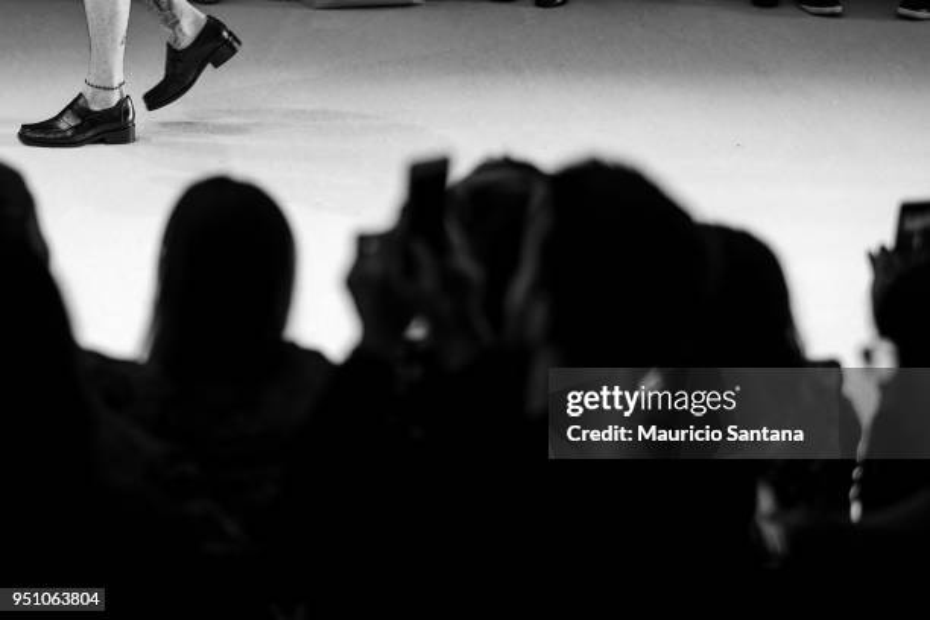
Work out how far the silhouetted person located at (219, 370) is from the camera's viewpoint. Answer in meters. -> About 2.819 meters
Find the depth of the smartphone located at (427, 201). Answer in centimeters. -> About 279.1 centimeters
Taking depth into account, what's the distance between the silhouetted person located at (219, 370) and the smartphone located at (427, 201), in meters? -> About 0.350 meters
